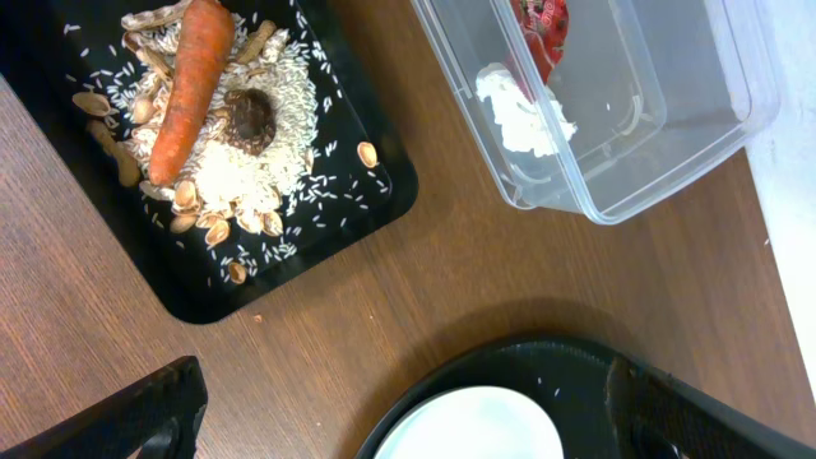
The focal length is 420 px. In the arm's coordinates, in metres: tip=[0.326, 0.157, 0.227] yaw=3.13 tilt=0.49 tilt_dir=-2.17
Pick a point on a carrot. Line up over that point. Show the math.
Carrot: at (208, 27)
Spot straight below the gripper: (323, 259)
Gap right in the picture ≈ -0.074 m
Gap up in the picture ≈ 0.150 m
Picture right, in the arm's axes = (cos(yaw), sin(yaw)) = (cos(3.13), sin(3.13)) = (-1.000, 0.012)
Picture up, in the arm's axes = (-sin(yaw), cos(yaw)) = (-0.012, -1.000)
Move = gap right * picture right + gap up * picture up = -0.074 * (-1.000, 0.012) + 0.150 * (-0.012, -1.000) = (0.072, -0.151) m
New position = tip + move = (0.326, 0.157) + (0.072, -0.151) = (0.398, 0.006) m
Length of the move = sqrt(0.072^2 + (-0.151)^2) = 0.167 m
Already lined up (within 0.02 m)? 0.167 >= 0.02, so no
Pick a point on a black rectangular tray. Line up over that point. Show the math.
Black rectangular tray: at (180, 268)
Spot straight below the gripper: (323, 259)
Gap right in the picture ≈ -0.099 m
Gap up in the picture ≈ -0.006 m
Picture right, in the arm's axes = (cos(yaw), sin(yaw)) = (cos(3.13), sin(3.13)) = (-1.000, 0.012)
Picture up, in the arm's axes = (-sin(yaw), cos(yaw)) = (-0.012, -1.000)
Move = gap right * picture right + gap up * picture up = -0.099 * (-1.000, 0.012) + (-0.006) * (-0.012, -1.000) = (0.099, 0.005) m
New position = tip + move = (0.326, 0.157) + (0.099, 0.005) = (0.425, 0.162) m
Length of the move = sqrt(0.099^2 + 0.005^2) = 0.099 m
Already lined up (within 0.02 m)? 0.099 >= 0.02, so no
